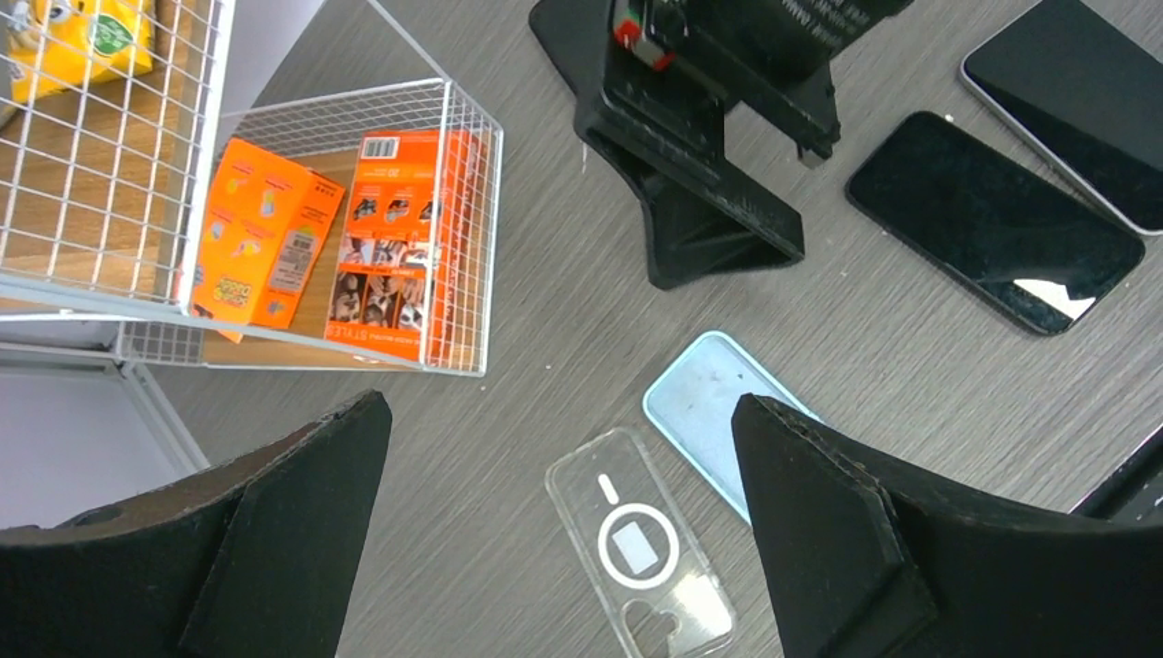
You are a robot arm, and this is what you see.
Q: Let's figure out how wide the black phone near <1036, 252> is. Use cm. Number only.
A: 7.4
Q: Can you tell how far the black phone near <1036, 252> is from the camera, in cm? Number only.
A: 33.3
